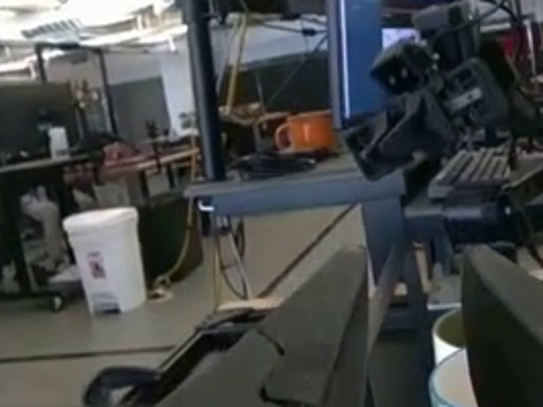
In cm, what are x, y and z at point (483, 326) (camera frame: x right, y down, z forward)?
(3.0, 1.8, 9.2)

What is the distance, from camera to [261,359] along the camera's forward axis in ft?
0.227

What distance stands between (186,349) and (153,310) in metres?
3.309

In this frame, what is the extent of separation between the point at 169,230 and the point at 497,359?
4337 millimetres

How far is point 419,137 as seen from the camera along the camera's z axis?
2.151 ft

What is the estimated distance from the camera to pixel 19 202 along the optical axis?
458.0 cm

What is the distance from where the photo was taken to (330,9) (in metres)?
1.027

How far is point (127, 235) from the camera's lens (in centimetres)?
397.7

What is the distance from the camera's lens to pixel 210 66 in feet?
4.462

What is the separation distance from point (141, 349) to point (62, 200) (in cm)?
171.5

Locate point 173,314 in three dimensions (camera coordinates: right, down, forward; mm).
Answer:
(-538, 621, 3885)

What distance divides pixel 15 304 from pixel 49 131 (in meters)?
1.251

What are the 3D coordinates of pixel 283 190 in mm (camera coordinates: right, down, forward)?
(26, -26, 1244)

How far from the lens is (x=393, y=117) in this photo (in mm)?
681

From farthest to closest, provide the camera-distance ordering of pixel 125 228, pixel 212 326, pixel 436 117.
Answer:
pixel 125 228, pixel 212 326, pixel 436 117

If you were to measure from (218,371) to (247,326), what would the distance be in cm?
80.2

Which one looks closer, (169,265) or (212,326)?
(212,326)

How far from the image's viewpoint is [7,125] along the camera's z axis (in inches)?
193.99

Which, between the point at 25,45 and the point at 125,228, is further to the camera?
the point at 25,45

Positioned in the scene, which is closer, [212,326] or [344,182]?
[212,326]

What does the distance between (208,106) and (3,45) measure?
4.811 metres

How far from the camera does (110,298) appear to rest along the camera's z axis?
13.249 ft

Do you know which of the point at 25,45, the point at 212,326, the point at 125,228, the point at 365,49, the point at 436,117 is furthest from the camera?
the point at 25,45
